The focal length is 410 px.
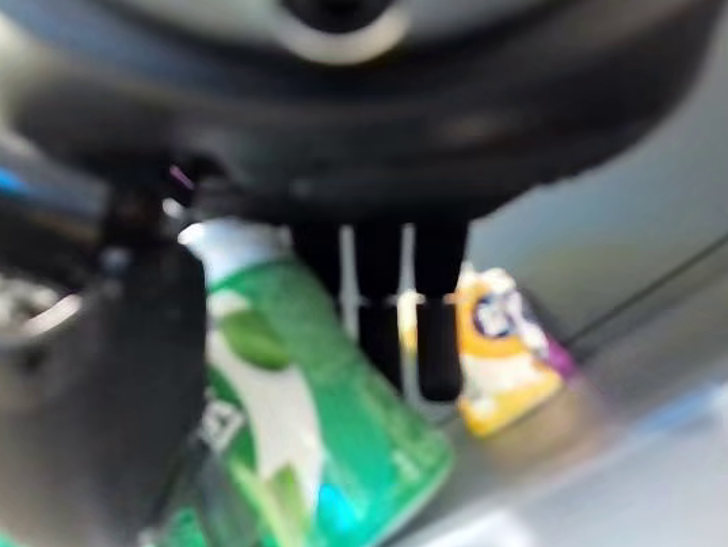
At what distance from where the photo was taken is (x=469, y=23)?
45mm

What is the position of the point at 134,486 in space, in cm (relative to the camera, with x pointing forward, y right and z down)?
(6.7, -3.8, 3.5)

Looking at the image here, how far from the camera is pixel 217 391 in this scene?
0.277 feet

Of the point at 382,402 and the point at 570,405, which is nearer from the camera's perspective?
the point at 382,402

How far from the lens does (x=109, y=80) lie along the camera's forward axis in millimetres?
49

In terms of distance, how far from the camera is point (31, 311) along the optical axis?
51 millimetres

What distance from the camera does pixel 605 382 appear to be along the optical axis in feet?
0.464

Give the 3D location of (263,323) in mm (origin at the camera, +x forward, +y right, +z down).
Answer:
(89, -22, 11)

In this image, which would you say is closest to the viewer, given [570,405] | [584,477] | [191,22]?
[191,22]

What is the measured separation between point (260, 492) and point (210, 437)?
1.5 centimetres

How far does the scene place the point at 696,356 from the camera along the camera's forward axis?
10.5cm

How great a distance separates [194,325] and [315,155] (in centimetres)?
3.1

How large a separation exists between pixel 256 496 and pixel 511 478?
5.6 centimetres

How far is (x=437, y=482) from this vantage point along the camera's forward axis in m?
0.082

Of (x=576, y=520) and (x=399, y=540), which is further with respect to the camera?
(x=399, y=540)

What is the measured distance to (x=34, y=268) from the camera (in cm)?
5.1

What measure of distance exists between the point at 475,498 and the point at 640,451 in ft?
0.114

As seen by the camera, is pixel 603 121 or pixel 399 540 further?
pixel 399 540

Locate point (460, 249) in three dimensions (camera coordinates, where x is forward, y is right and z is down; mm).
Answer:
(116, 27, -7)

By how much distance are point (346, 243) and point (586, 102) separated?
0.229ft

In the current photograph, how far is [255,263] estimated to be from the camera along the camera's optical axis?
95 mm

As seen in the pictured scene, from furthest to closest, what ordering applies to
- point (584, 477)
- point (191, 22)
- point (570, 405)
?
point (570, 405), point (584, 477), point (191, 22)
